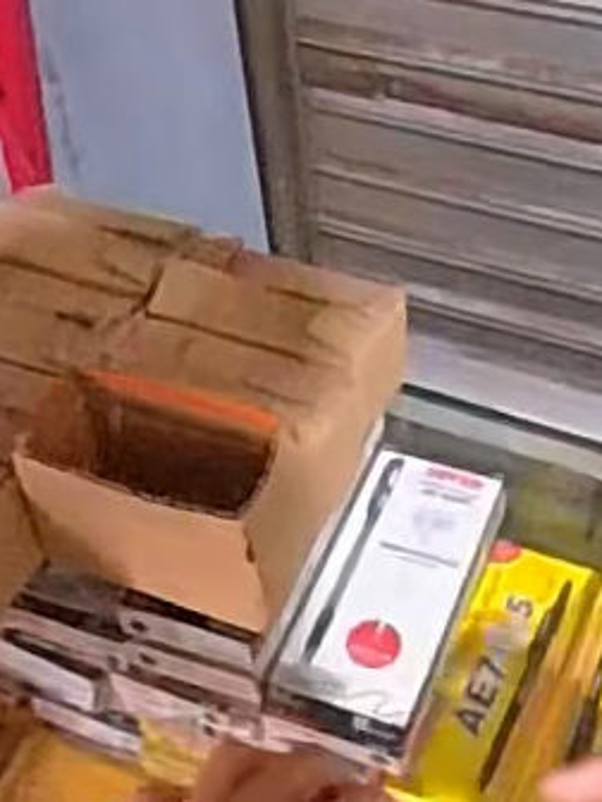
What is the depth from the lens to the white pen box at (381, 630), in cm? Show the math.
Edge pixels: (437, 461), (321, 749)
Physical size parallel to the image plane ~ 14.7 cm
Apparent size = sqrt((437 - 321)**2 + (749 - 461)**2) = 310 px
Focal length ~ 1380 px
Distance from the camera = focal length * physical size / apparent size = 1380 * 14.7 / 310 = 65.4 cm
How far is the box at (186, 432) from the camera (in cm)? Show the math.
Edge pixels: (295, 263), (150, 597)
Physical size parallel to the image plane ~ 15.3 cm
Apparent size = sqrt((295 - 150)**2 + (597 - 263)**2) = 364 px
Distance from the camera = focal length * physical size / apparent size = 1380 * 15.3 / 364 = 58.0 cm
